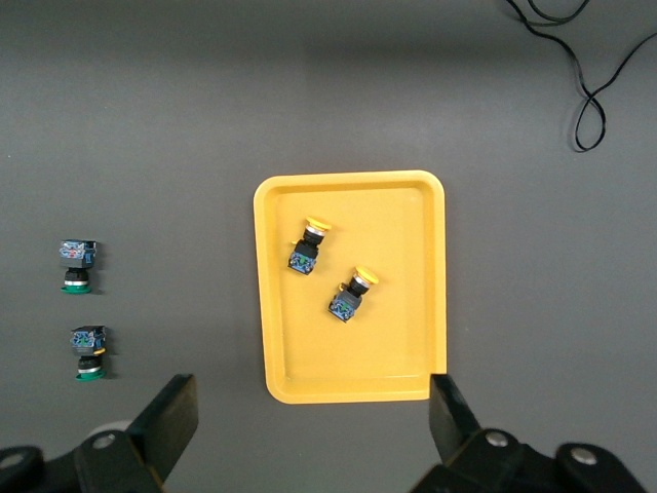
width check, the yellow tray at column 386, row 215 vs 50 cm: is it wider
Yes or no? no
